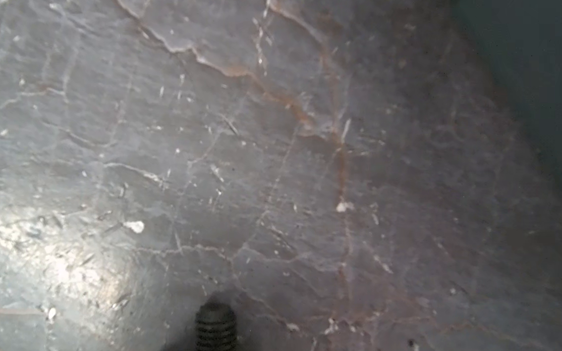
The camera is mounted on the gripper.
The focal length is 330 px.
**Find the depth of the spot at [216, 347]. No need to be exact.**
9 cm

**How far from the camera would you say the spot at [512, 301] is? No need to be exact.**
11 cm

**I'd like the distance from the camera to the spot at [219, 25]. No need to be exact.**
9 cm

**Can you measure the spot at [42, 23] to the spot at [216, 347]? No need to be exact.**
9 cm

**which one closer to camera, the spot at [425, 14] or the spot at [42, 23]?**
the spot at [42, 23]

